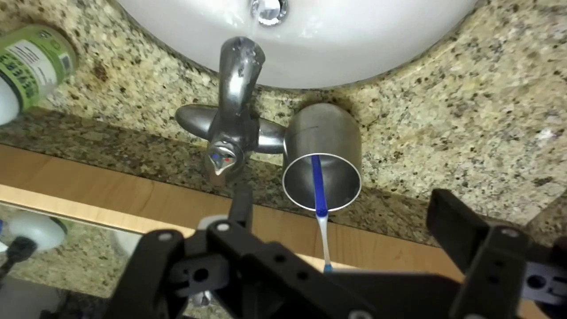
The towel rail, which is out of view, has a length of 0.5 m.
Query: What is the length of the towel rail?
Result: It is 0.5 m.
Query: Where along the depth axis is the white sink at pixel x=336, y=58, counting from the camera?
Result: About 37.9 centimetres.
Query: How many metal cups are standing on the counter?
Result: There is one metal cup on the counter.
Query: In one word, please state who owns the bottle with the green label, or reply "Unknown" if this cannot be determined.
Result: Unknown
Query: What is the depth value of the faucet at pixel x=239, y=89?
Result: About 31.6 centimetres.
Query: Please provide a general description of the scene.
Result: The photo looks down on a speckled stone counter with a white sink, a metallic faucet and a metal cup beside it. A slender blue and white item extends from the cup toward the black gripper, and a bottle with a green label stands at the left. A strip of wood and a mirror run along the lower part of the view.
